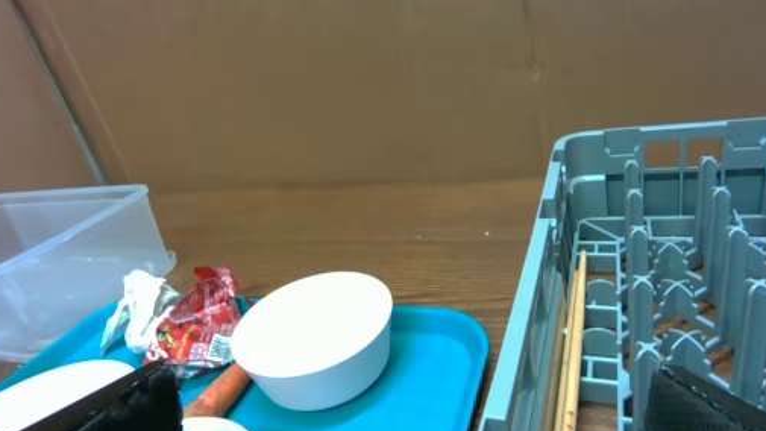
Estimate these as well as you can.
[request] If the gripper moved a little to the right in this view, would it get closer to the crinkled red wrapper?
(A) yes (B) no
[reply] (B) no
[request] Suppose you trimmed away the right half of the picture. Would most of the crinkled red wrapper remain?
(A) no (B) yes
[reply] (B) yes
